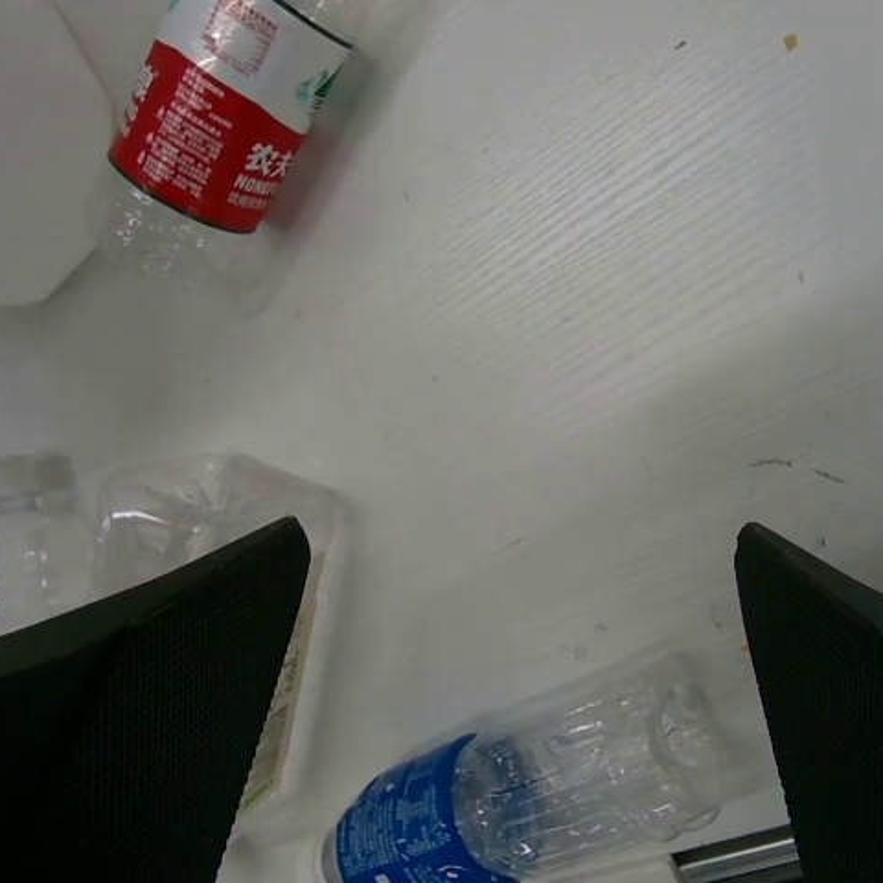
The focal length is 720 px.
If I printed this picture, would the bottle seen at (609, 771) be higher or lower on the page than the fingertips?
lower
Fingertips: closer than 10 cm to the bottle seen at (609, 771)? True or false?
false
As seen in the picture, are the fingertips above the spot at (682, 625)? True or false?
true
